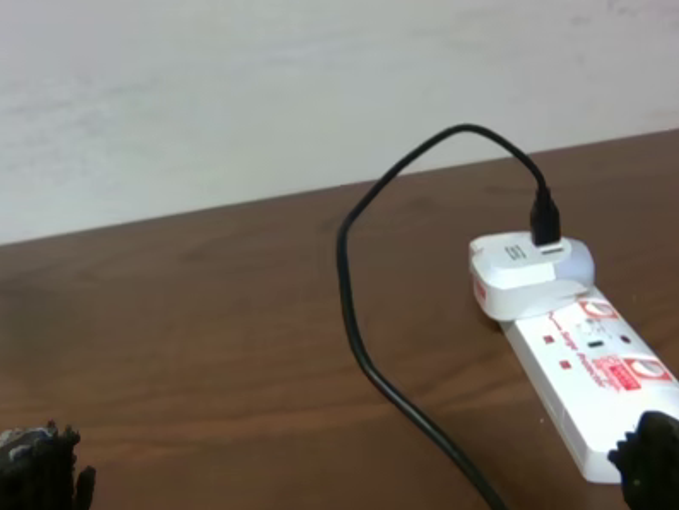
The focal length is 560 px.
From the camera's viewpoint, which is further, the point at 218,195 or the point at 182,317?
the point at 218,195

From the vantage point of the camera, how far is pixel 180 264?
1.695 ft

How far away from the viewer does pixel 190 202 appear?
621mm

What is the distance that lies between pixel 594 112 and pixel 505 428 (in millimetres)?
436

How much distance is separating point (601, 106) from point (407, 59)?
219mm

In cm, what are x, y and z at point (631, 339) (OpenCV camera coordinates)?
(16.4, 4.7, 30.9)

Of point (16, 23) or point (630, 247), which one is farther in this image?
point (16, 23)

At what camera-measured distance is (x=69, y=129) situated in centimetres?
57.2

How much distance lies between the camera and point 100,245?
0.583 m

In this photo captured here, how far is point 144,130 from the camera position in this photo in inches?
22.77

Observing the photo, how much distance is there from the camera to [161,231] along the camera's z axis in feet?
1.925

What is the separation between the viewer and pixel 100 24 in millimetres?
527

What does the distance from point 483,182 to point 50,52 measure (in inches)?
17.32

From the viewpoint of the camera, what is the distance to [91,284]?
1.674ft

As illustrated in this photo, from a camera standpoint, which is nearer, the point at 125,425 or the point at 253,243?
the point at 125,425

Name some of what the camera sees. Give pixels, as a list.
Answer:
- black cable (389, 391)

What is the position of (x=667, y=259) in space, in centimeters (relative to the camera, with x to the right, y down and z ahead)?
(24.3, 0.3, 41.0)

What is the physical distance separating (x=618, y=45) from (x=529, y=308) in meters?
0.379
